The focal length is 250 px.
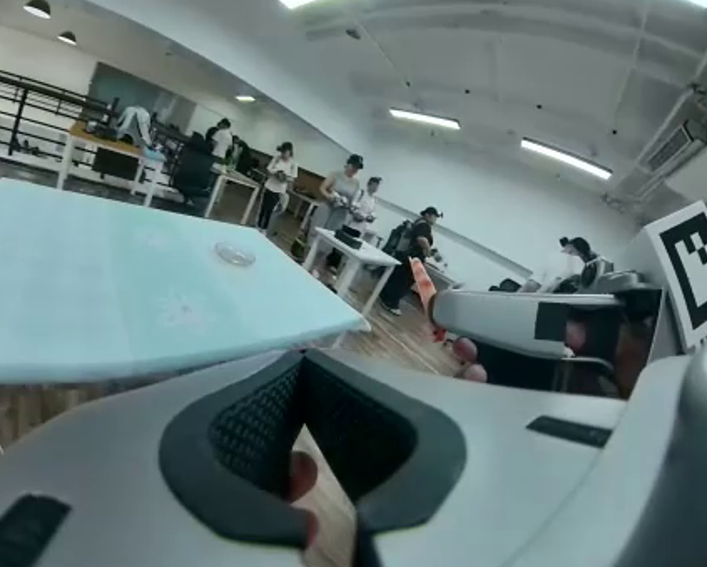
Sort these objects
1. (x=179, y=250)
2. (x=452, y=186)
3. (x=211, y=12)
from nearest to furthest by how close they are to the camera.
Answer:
(x=179, y=250) → (x=211, y=12) → (x=452, y=186)

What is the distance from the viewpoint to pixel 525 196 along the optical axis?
13.364ft

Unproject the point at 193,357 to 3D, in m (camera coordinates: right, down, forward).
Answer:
(-0.290, 0.150, 0.413)

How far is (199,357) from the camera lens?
16.72 inches

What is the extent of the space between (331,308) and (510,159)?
4933 millimetres

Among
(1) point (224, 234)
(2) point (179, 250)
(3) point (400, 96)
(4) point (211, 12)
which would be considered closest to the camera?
(2) point (179, 250)

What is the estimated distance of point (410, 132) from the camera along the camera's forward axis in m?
4.893

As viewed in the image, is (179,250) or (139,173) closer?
(179,250)

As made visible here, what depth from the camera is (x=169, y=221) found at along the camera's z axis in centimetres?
79.5

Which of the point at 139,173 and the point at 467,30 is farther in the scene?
the point at 139,173

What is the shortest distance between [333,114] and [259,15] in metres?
2.292

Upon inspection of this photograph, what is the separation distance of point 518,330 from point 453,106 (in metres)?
4.802

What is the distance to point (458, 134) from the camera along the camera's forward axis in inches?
167.71

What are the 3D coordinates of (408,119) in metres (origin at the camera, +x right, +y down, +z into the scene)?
(1.280, -3.293, 4.595)

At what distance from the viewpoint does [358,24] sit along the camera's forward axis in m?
1.877

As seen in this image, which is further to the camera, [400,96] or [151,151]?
[400,96]

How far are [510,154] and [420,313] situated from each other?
322.3 cm

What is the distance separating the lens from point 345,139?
478.8 centimetres

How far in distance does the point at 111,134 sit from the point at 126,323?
2.470 meters

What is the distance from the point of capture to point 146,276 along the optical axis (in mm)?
487

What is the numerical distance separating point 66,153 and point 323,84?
13.580 feet

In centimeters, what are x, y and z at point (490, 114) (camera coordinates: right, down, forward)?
(230.3, -250.7, 334.5)

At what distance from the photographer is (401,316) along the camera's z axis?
3591mm
